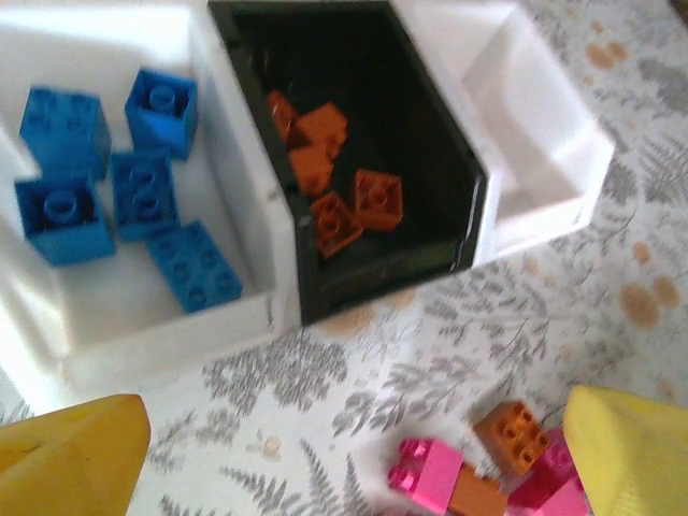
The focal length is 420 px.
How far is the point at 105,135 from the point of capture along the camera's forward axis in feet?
0.792

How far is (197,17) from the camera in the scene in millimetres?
219

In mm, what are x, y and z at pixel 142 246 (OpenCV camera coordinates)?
(-119, -7, 241)

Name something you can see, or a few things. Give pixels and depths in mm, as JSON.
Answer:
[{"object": "containers", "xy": [242, 312], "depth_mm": 204}]

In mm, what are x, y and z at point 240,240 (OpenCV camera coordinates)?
(-64, -11, 248)

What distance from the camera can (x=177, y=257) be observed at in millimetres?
224

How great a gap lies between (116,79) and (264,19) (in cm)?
9.0

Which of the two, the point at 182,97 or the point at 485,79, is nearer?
the point at 182,97

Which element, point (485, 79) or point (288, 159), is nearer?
point (288, 159)

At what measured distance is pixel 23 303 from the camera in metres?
0.165

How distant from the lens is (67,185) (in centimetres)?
20.2

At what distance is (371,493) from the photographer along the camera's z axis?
0.759ft

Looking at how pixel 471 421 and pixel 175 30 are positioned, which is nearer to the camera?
pixel 175 30

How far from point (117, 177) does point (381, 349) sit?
0.184 metres

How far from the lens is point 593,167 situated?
29.8 cm

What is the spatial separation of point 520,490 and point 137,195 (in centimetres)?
28.3

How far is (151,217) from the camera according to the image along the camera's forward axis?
0.228 m

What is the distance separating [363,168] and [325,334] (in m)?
0.127
